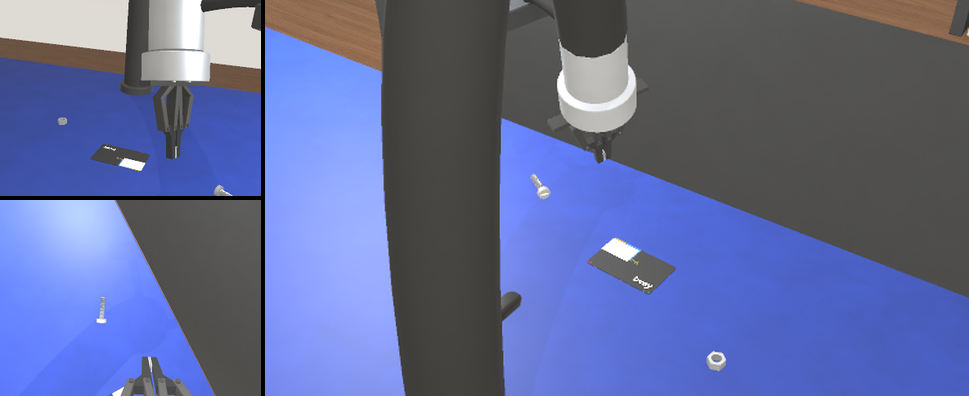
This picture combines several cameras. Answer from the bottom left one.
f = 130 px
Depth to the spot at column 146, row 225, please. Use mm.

Somewhere near 848 millimeters.

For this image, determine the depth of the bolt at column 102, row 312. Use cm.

Estimated at 20.8 centimeters.

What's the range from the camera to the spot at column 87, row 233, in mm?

Its depth is about 219 millimeters.

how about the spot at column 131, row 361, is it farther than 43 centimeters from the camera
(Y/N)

N

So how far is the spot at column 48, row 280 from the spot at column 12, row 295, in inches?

I'd say 2.1 inches.

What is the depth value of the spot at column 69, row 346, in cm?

About 20.7 centimeters from the camera.

